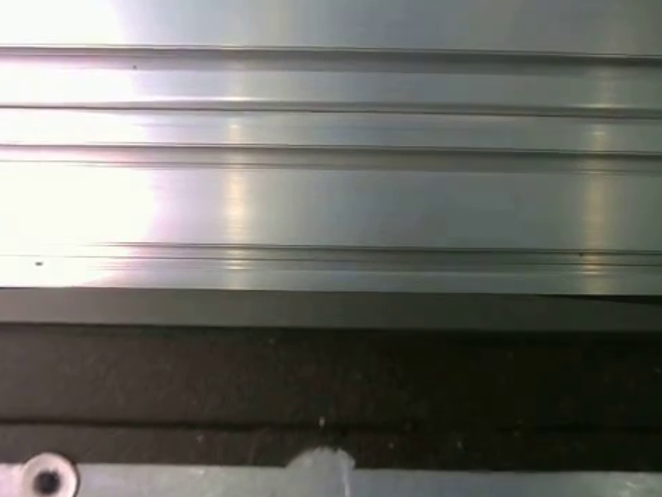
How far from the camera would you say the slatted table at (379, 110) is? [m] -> approximately 0.227 meters
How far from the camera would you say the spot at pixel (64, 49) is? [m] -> approximately 0.237 meters
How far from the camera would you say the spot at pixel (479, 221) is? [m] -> approximately 0.225 meters
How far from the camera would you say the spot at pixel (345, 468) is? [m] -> approximately 0.050 meters
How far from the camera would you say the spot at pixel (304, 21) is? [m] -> approximately 0.229 meters
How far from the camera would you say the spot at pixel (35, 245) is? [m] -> approximately 0.239 meters
